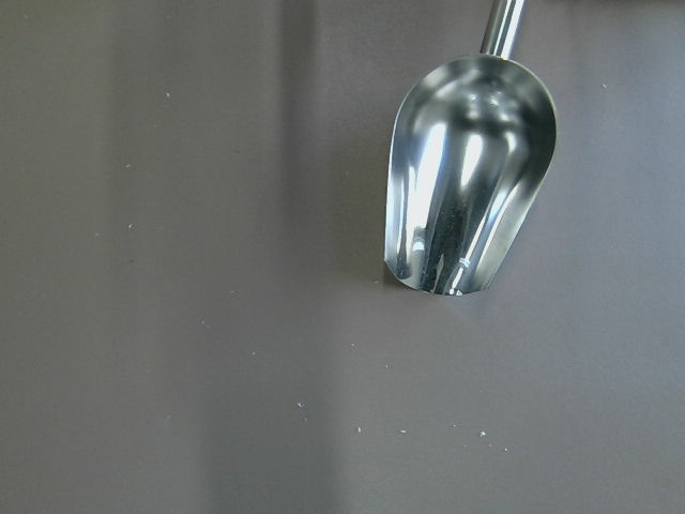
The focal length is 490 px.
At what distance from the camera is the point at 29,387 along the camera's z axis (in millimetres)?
338

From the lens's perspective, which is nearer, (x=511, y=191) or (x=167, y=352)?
(x=511, y=191)

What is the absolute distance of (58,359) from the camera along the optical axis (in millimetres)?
339

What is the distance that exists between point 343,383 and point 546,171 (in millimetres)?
187

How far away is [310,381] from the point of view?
33.2cm

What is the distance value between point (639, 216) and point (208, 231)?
0.955ft

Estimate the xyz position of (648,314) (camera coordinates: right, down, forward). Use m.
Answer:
(0.201, 0.039, 0.327)

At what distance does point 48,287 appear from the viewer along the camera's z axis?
0.342 metres

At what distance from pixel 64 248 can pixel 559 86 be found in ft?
1.174

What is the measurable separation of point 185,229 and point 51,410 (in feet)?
0.503

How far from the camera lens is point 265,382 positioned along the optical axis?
0.333 metres

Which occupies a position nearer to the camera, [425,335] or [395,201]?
[395,201]

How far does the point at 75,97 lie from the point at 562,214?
347mm

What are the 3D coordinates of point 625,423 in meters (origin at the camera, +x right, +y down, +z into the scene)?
(0.185, 0.110, 0.324)

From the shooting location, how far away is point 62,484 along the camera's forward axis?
0.334 metres

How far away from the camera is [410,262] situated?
32.0 centimetres

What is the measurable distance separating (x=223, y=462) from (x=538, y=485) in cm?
20.9

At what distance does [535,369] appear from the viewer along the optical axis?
0.328 metres

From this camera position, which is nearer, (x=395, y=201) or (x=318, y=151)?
(x=395, y=201)

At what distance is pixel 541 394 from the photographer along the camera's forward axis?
32.7cm

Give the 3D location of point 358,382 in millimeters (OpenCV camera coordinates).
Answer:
(9, 85, 331)
